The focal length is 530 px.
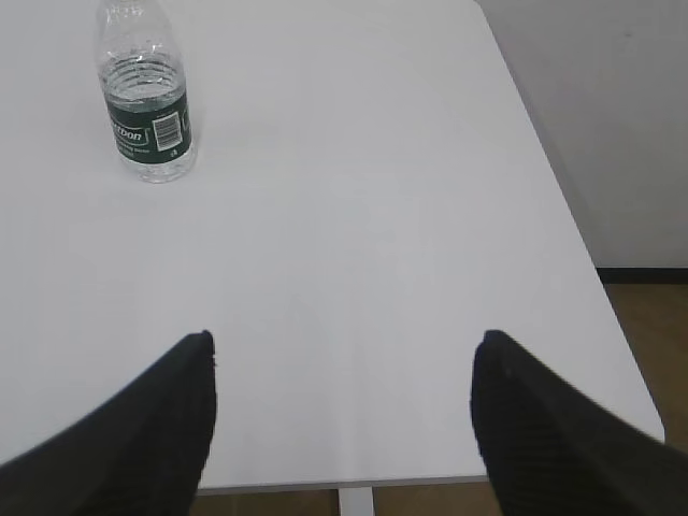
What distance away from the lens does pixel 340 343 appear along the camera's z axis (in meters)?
0.37

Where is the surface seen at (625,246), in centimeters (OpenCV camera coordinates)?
(63.3, 1.9, 120.6)

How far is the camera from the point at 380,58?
591mm

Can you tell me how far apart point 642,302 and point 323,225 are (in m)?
1.28

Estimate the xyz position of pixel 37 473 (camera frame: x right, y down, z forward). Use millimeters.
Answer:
(-39, 30, 67)

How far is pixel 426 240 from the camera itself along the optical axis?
1.429 feet

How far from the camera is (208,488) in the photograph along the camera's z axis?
0.30 metres

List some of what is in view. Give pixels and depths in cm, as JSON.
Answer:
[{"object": "brown floor", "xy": [649, 323], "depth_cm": 137.6}]

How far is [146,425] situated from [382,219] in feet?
1.22

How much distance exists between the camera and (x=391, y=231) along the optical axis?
17.20 inches

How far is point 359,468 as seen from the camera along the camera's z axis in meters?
0.32

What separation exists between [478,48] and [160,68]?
40.0cm

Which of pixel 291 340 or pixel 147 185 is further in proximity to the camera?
pixel 147 185

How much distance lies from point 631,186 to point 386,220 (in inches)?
31.42

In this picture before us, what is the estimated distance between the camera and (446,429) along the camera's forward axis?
338 millimetres

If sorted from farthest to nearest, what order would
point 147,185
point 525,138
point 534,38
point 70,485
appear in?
point 534,38, point 525,138, point 147,185, point 70,485

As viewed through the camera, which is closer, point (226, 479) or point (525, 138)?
point (226, 479)

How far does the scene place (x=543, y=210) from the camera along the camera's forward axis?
18.64 inches
